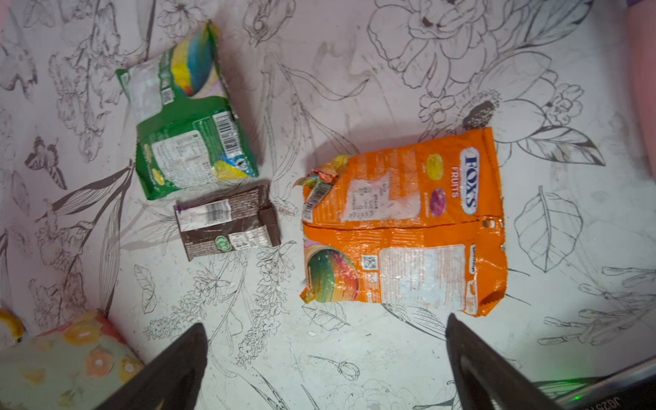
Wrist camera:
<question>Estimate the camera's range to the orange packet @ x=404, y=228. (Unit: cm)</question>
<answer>17.3 centimeters</answer>
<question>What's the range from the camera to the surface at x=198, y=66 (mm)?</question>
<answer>200 millimeters</answer>
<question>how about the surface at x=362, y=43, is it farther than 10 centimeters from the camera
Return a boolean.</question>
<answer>true</answer>
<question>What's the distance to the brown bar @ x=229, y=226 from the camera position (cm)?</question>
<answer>23.8 centimeters</answer>
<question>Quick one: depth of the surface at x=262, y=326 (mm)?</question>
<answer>270 millimeters</answer>
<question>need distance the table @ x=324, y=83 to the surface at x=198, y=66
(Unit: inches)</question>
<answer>4.2 inches</answer>
